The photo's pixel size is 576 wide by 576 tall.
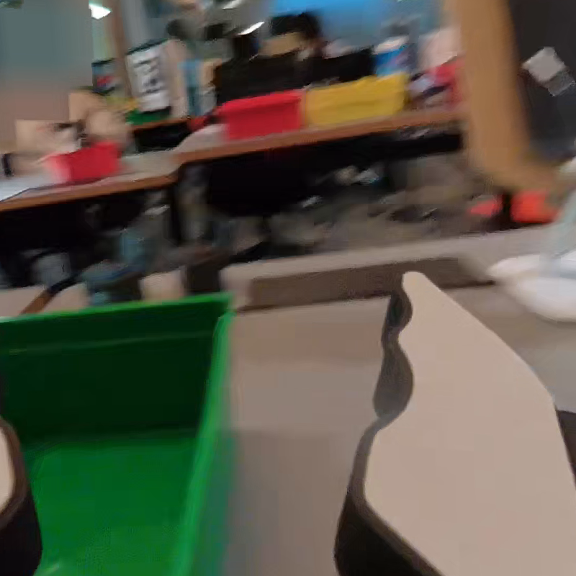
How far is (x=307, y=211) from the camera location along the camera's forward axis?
4116 mm

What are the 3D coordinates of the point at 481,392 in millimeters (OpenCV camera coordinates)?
(28, 16, 94)

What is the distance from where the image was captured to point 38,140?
2.109m

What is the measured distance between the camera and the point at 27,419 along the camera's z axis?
0.421m

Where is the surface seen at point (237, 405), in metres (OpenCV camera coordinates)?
(-0.043, 0.093, 0.456)

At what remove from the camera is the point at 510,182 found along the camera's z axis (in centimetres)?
49.5

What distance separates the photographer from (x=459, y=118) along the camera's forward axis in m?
1.945

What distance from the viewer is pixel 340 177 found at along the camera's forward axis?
158.56 inches

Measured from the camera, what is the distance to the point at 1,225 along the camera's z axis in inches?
76.88

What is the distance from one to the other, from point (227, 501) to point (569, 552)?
304 mm

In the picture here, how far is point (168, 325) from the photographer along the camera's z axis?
40.3 cm

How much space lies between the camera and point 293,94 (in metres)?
1.905

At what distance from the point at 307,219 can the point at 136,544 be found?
3.698m

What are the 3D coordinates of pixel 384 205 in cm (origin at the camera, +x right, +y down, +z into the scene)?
(59.8, -54.3, 404.7)
